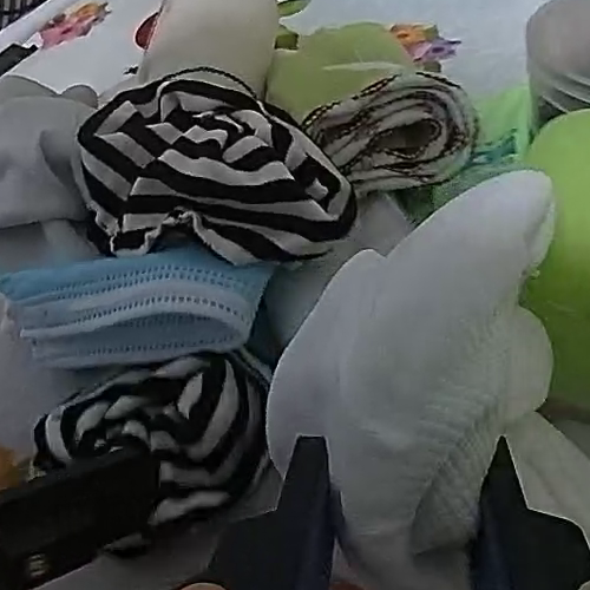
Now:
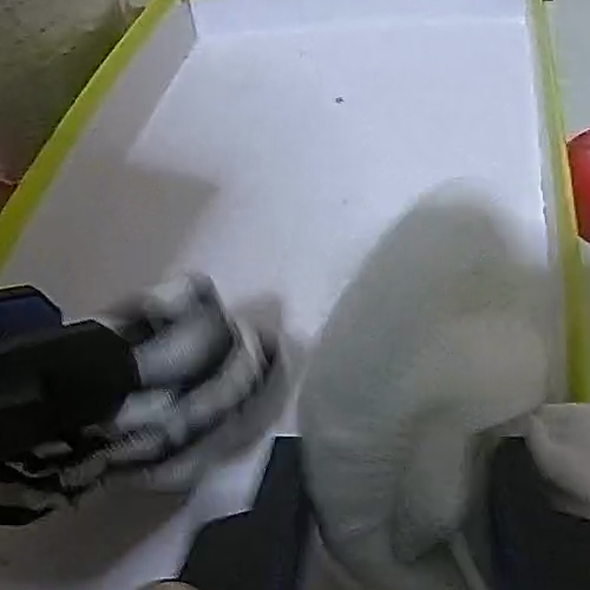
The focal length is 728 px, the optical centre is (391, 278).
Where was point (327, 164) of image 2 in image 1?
out of view
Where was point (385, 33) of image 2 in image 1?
out of view
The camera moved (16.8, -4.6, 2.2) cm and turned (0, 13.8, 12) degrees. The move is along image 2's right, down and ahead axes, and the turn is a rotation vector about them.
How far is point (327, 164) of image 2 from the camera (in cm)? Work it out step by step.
In image 1: out of view, so can't triangulate
Depth by eye ≈ 23.4 cm
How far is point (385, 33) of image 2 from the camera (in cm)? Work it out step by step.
In image 1: out of view, so can't triangulate
Depth by eye ≈ 28.8 cm
